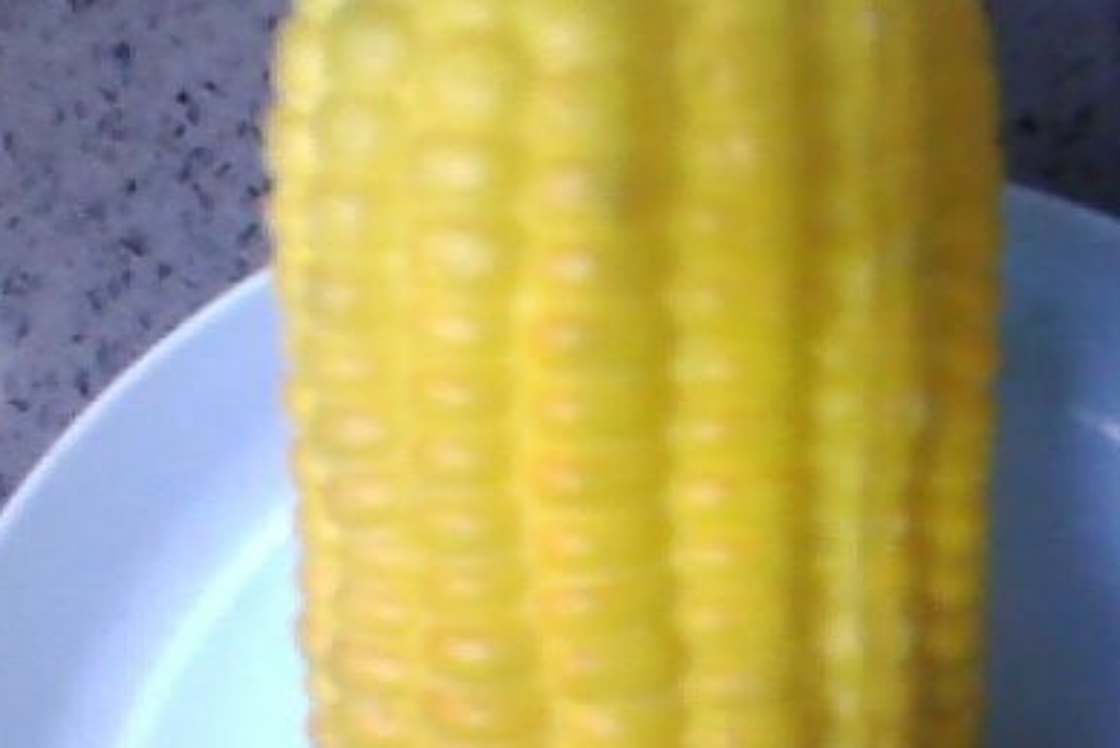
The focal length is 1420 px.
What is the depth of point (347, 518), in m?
0.09
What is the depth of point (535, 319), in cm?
8.5
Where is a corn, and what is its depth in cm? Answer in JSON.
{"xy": [636, 125], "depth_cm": 8.4}
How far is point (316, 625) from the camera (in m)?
0.10
